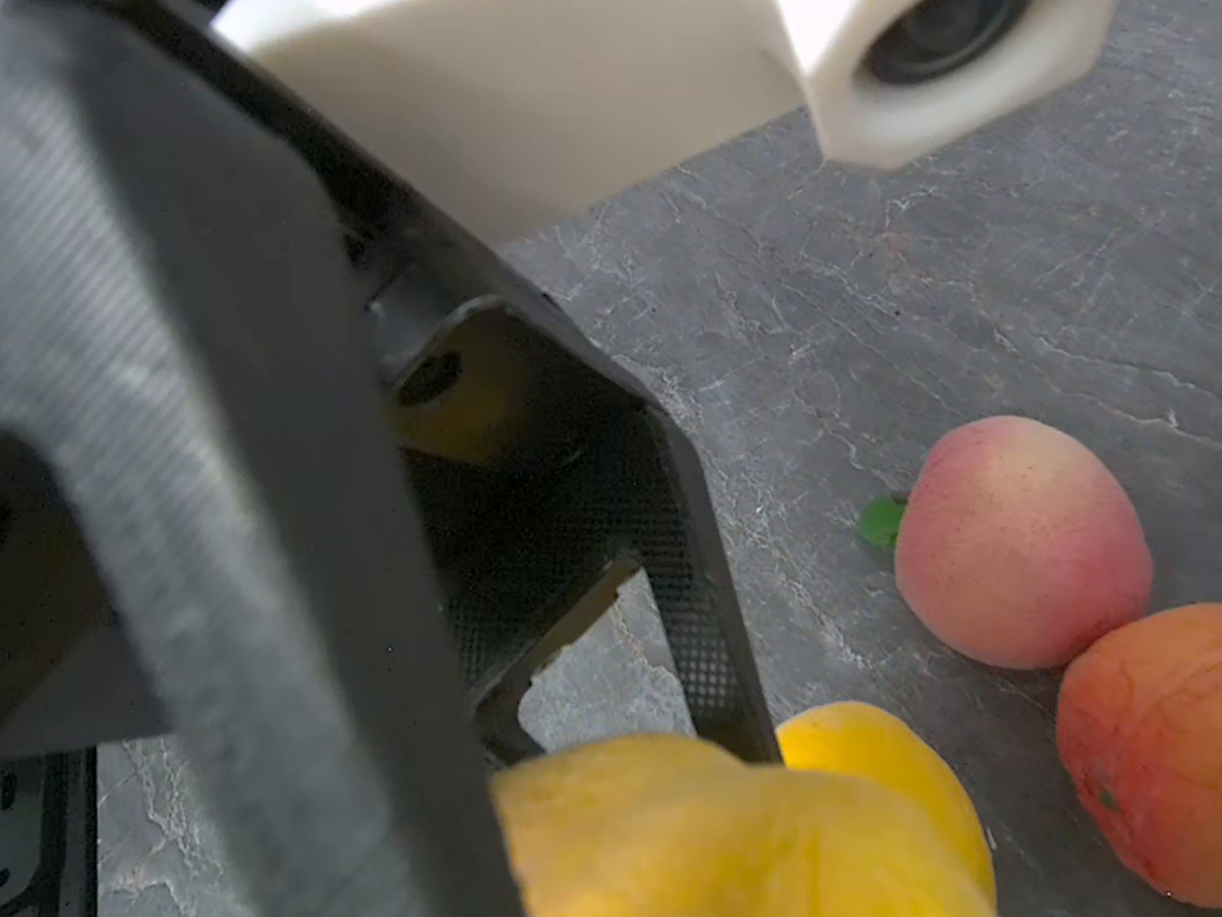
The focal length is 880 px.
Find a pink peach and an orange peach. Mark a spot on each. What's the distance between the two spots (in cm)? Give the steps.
Pink peach: pixel (1027, 569), depth ≈ 25.1 cm
Orange peach: pixel (1212, 705), depth ≈ 21.5 cm
Gap in the image plane ≈ 3.9 cm
Depth gap = 25.1 − 21.5 = 3.6 cm
Distance = √(gap in the image plane² + depth gap²) = √(3.9² + 3.6²) = 5.3 cm
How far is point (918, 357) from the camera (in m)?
0.385
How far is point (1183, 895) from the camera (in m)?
0.217
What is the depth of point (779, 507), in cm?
35.7
